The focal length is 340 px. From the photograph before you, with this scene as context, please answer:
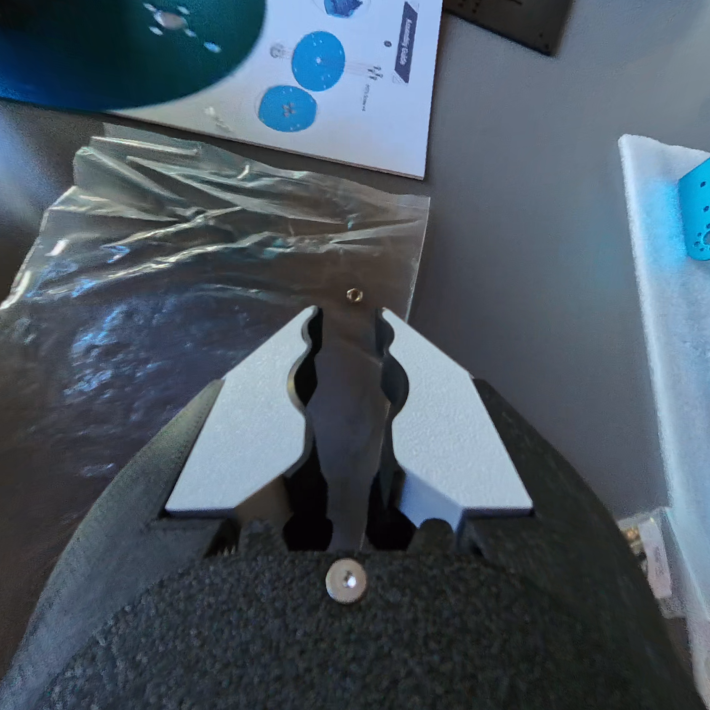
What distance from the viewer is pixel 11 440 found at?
135 millimetres

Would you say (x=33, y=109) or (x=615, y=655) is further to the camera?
(x=33, y=109)

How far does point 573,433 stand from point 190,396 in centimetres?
17.8

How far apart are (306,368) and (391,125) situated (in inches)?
6.96

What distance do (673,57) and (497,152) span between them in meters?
0.188

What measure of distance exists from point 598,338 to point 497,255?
0.068 meters

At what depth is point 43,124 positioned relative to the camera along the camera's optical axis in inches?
6.80

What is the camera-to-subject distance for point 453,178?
197 millimetres

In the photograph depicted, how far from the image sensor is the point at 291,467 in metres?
0.071

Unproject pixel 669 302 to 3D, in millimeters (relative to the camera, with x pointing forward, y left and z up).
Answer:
(187, -173, 29)

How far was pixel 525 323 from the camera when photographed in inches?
6.98

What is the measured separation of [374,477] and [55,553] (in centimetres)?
12.3

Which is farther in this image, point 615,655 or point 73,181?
point 73,181

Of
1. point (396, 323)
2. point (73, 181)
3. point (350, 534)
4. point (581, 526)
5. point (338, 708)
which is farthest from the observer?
point (73, 181)

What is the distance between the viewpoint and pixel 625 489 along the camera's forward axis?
160mm

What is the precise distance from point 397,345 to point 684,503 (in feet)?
0.535

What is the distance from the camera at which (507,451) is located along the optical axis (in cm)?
7.4

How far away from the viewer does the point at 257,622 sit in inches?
1.82

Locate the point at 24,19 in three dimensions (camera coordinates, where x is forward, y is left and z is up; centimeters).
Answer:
(9.3, 9.4, 9.5)

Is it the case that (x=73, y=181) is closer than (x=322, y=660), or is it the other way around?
(x=322, y=660)

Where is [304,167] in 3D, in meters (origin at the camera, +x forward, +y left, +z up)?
(0.187, 0.028, 0.105)

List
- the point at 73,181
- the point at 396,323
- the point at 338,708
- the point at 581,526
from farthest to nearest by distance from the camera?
the point at 73,181
the point at 396,323
the point at 581,526
the point at 338,708

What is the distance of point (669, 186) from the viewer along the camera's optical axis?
21.0 centimetres
